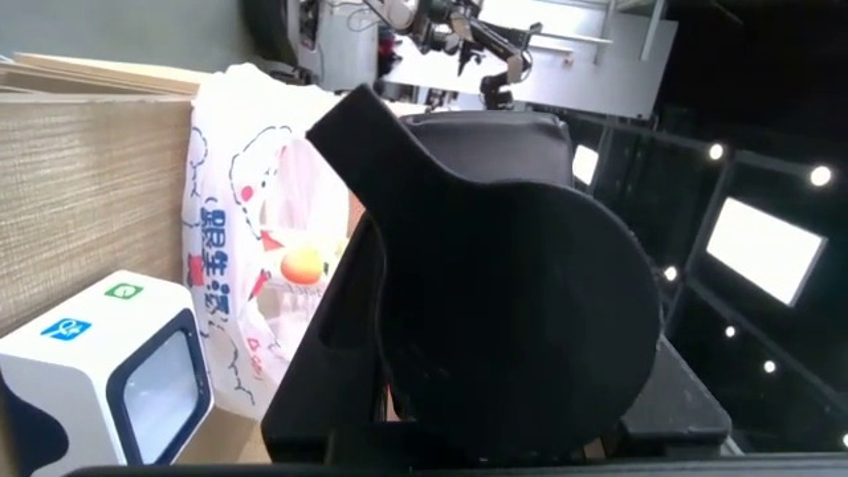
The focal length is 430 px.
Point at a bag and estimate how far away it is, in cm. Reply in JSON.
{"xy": [257, 191], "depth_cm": 35.6}
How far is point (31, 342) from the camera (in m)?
0.22
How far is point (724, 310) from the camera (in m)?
3.58
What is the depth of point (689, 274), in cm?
411.9
